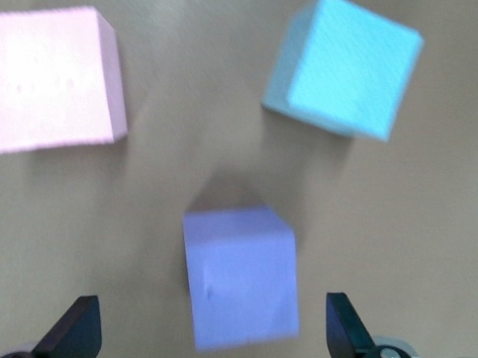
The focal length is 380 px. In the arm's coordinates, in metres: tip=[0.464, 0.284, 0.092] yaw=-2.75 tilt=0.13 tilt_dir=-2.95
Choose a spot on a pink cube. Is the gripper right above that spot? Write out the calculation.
Pink cube: at (43, 78)
Spot straight below the gripper: (207, 262)
Error right in the image ≈ -0.076 m
Error up in the image ≈ 0.096 m
Image right, in the arm's axes = (cos(yaw), sin(yaw)) = (cos(-2.75), sin(-2.75)) = (-0.924, -0.382)
Image up, in the arm's axes = (-sin(yaw), cos(yaw)) = (0.382, -0.924)
Move = error right × image right + error up × image up = -0.076 × (-0.924, -0.382) + 0.096 × (0.382, -0.924) = (0.107, -0.060) m
Goal = tip + move = (0.464, 0.284) + (0.107, -0.060) = (0.571, 0.224) m
Length of the move = √(0.107² + (-0.060)²) = 0.123 m
Lined up (within 0.02 m)? 0.123 ≥ 0.02, so no
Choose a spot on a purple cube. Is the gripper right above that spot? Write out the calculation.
Purple cube: at (241, 277)
Spot straight below the gripper: (207, 262)
Error right in the image ≈ 0.018 m
Error up in the image ≈ -0.009 m
Image right, in the arm's axes = (cos(yaw), sin(yaw)) = (cos(-2.75), sin(-2.75)) = (-0.924, -0.382)
Image up, in the arm's axes = (-sin(yaw), cos(yaw)) = (0.382, -0.924)
Move = error right × image right + error up × image up = 0.018 × (-0.924, -0.382) + (-0.009) × (0.382, -0.924) = (-0.020, 0.001) m
Goal = tip + move = (0.464, 0.284) + (-0.020, 0.001) = (0.444, 0.285) m
Length of the move = √((-0.020)² + 0.001²) = 0.02002 m
Lined up (within 0.02 m)? 0.02002 ≥ 0.02, so no
